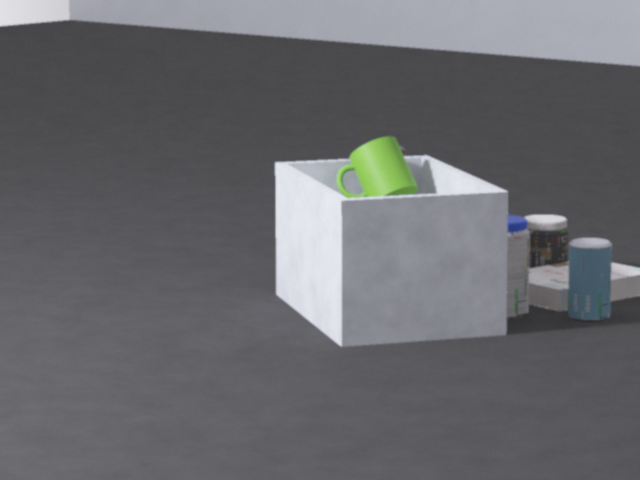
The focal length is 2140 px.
Is the can seen at (x=589, y=279) at less than 2 m from the camera?
No

Find the difference in distance from the camera, the spot at (x=271, y=260) versus the spot at (x=400, y=237).
About 0.65 m

Estimate depth: the mug seen at (x=379, y=170).
About 3.42 m

Tell me which of the spot at (x=343, y=283) and the spot at (x=45, y=239) sits nearer to the lens.
The spot at (x=343, y=283)

Find the depth of the spot at (x=370, y=296).
About 3.17 m

Range to the spot at (x=274, y=212)?
About 4.29 m

Find the depth of the spot at (x=639, y=299).
About 3.48 m

